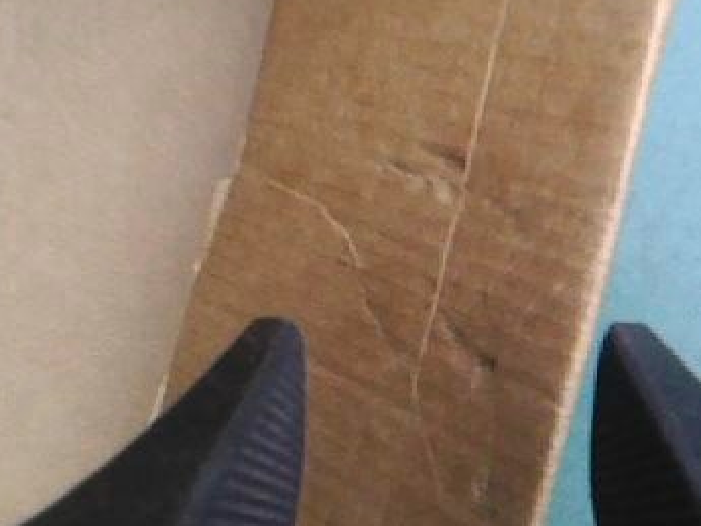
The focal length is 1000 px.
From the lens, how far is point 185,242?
0.849ft

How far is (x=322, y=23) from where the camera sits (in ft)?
0.65

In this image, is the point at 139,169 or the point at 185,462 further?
the point at 139,169

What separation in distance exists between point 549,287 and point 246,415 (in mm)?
71

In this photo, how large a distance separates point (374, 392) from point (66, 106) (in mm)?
126

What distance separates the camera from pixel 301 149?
199mm

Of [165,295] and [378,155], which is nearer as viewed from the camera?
[378,155]

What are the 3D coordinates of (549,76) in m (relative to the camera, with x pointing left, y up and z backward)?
(-0.032, 0.030, -0.158)

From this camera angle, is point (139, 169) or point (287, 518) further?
point (139, 169)

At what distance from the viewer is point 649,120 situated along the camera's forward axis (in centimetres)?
25.0

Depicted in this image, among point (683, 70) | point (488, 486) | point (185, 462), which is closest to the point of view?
point (185, 462)

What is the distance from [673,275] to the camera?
253mm

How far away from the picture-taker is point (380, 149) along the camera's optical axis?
183 millimetres

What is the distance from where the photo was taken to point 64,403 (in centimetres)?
26.5

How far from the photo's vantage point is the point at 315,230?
0.637 ft

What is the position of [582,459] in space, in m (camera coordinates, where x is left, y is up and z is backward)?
(-0.058, -0.049, -0.255)

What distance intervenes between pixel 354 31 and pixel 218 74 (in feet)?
0.24

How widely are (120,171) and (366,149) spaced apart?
95mm

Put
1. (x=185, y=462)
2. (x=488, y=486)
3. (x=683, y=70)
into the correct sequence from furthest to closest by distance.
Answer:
(x=683, y=70), (x=488, y=486), (x=185, y=462)

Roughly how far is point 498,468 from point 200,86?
13.7 cm

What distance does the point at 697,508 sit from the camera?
8.2cm

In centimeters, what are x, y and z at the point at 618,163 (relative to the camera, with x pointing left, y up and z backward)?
(-4.0, 1.5, -14.8)

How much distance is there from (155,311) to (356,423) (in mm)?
95
